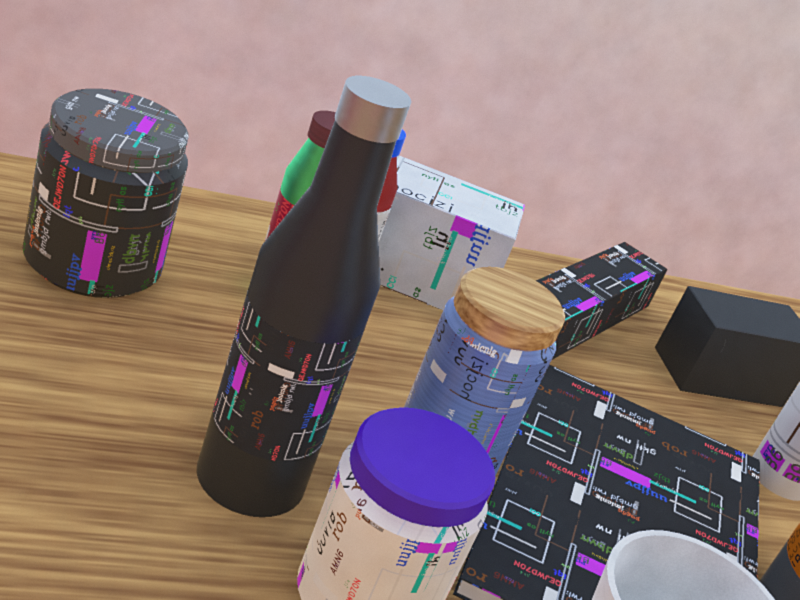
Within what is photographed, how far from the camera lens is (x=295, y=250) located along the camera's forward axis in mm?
500

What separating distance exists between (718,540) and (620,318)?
247 mm

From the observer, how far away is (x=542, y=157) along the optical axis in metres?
1.225

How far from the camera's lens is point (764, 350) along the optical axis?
80.7 cm

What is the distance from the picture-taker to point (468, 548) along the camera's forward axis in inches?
19.79

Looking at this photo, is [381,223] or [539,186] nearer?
[381,223]

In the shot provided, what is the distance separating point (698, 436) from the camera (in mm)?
748

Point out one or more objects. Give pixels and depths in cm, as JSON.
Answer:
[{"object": "jar", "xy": [489, 355], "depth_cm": 54.5}]

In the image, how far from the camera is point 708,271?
4.484 ft

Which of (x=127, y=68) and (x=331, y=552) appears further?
(x=127, y=68)

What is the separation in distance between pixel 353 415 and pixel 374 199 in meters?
0.208

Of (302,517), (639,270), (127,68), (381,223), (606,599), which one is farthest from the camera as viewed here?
(127,68)

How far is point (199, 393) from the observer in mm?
640

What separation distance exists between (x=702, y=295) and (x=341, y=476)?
0.419 meters

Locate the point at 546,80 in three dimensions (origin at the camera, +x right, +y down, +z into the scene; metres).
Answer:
(0.156, -0.233, 1.171)

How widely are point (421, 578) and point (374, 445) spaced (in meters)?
0.063

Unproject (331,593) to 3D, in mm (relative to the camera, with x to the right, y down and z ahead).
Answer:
(-32, 135, 508)

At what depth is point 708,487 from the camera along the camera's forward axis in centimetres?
70.2
